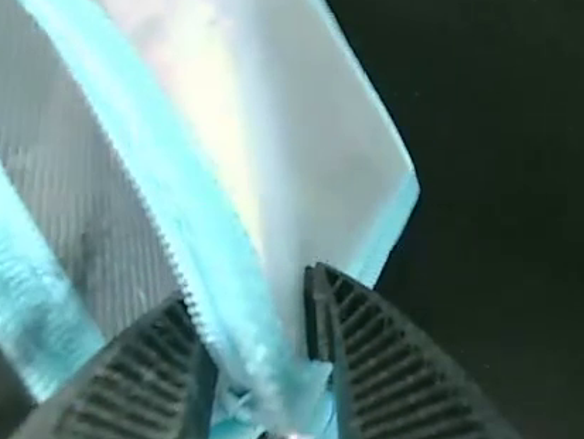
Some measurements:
(1) Range to pixel (407, 269)?
Solution: 11.4 in
(2) Find the depth of pixel (443, 77).
Solution: 11.0 in
(3) Report the point-to-point distance between pixel (407, 269) and pixel (443, 77).
Solution: 3.4 in
(4) Depth reading at pixel (491, 21)?
Solution: 10.9 in
